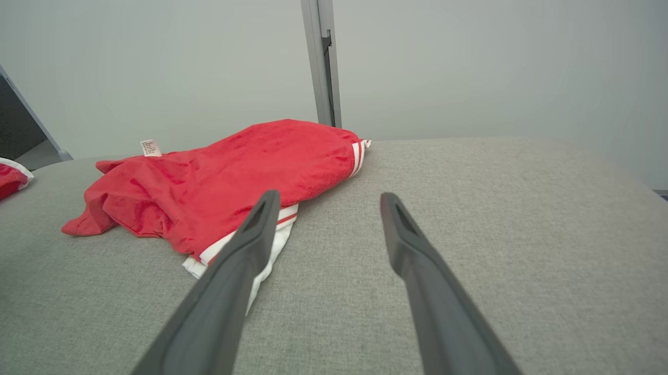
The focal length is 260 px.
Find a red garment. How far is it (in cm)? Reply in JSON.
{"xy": [181, 196], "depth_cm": 30.0}
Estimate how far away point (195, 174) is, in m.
0.34
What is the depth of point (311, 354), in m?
0.17
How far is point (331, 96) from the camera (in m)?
0.69
